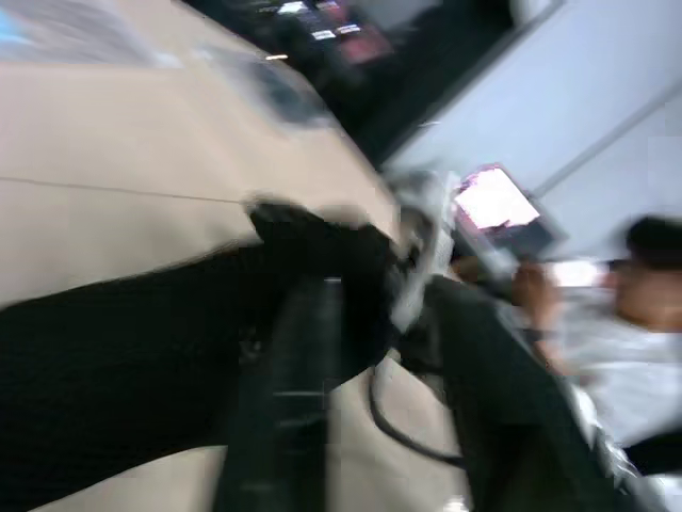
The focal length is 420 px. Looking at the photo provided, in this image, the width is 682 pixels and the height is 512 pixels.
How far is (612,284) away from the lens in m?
0.965

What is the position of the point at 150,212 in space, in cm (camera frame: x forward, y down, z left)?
(27.1, -2.9, 12.2)

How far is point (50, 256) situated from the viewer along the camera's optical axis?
0.199m

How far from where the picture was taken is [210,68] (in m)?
0.514

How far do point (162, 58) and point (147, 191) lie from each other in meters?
0.227

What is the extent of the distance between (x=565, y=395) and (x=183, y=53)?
537mm

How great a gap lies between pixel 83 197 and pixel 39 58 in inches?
5.19

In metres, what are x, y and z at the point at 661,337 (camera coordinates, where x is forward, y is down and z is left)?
(0.932, 0.181, -0.726)

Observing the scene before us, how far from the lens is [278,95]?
640 millimetres

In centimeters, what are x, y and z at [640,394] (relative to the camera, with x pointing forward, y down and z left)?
(91.1, 30.2, -66.5)

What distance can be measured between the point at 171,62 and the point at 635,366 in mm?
1070

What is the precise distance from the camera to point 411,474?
0.289 meters

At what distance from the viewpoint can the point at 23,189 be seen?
213 millimetres

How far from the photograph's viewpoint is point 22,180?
21.6 centimetres

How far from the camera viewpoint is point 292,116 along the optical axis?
62.2 centimetres

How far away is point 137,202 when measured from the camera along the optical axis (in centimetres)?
26.9
